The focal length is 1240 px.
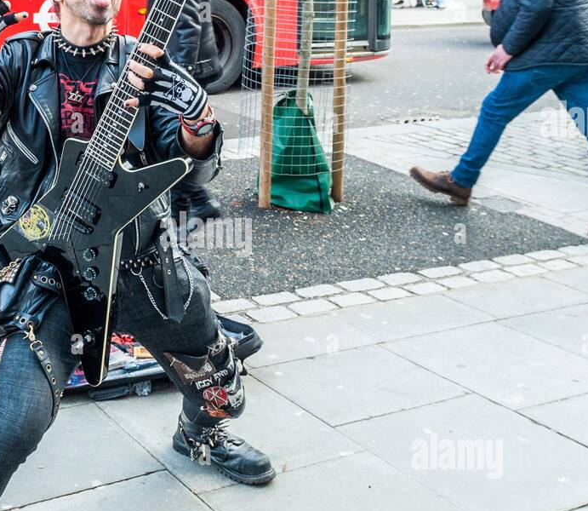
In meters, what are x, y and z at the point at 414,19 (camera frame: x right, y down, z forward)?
(2.28, -4.47, 23.73)

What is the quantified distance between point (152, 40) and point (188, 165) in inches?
14.4

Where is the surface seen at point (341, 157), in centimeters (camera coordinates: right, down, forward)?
(32, -67, 844)

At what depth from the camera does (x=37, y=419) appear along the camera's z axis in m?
3.32

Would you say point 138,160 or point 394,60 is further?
point 394,60

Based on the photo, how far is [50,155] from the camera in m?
3.55

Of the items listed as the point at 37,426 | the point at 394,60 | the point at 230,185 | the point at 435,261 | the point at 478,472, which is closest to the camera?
the point at 37,426

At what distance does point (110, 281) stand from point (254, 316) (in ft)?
9.13

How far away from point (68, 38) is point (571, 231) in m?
5.29

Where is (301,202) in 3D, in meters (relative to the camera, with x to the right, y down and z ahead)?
(0.05, -0.35, 8.19)

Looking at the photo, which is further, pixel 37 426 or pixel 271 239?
pixel 271 239

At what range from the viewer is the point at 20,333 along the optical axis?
3.45 m

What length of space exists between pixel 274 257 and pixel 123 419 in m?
2.49

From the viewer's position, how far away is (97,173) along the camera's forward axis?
3459 millimetres

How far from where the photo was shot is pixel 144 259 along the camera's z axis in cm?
368

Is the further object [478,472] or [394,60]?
[394,60]

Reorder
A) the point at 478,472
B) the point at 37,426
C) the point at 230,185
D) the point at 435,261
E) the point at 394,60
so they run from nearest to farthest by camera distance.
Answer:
the point at 37,426, the point at 478,472, the point at 435,261, the point at 230,185, the point at 394,60

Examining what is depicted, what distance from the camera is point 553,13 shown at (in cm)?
768

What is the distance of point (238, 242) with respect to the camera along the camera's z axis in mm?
7513

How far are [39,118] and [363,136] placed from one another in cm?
771

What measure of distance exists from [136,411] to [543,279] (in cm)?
301

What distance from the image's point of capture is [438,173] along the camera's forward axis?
863 centimetres

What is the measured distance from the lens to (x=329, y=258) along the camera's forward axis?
7.28 metres
